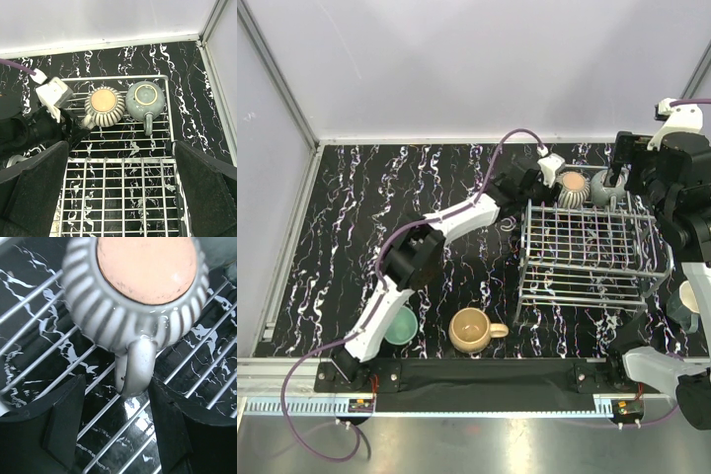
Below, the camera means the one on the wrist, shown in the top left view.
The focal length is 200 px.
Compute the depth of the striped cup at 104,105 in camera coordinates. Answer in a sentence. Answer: From the viewpoint of this photo, the striped cup at 104,105 is 0.456 metres away.
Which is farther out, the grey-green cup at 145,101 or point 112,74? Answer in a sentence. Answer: Ranking the grey-green cup at 145,101 and point 112,74 by depth, the farther comes out as point 112,74.
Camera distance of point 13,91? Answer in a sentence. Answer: Point 13,91 lies at roughly 0.631 metres from the camera.
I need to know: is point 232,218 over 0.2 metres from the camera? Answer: No
